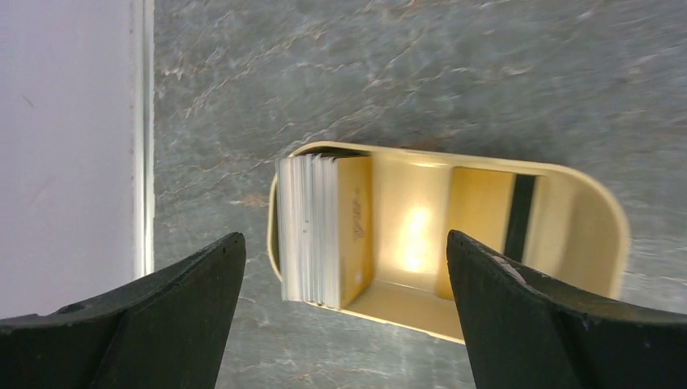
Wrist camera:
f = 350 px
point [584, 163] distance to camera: 20 centimeters.
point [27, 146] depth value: 28 centimeters.
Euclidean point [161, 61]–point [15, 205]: 16 centimeters.
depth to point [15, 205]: 28 centimeters.
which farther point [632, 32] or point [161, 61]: Point [161, 61].
